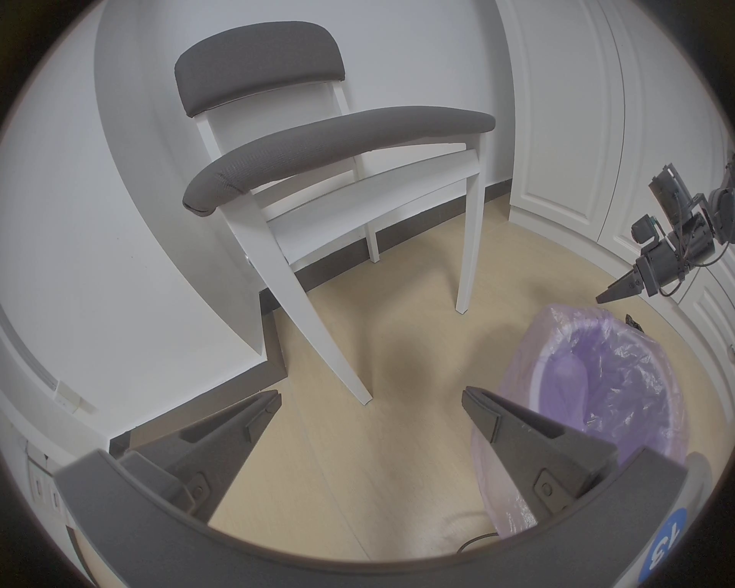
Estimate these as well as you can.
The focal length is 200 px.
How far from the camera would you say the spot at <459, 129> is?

16.0 cm

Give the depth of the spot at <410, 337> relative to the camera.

48.3 cm

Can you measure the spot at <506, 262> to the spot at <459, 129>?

57.9 cm

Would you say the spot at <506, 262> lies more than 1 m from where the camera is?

No

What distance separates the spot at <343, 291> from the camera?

65.9 cm

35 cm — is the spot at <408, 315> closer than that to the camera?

No

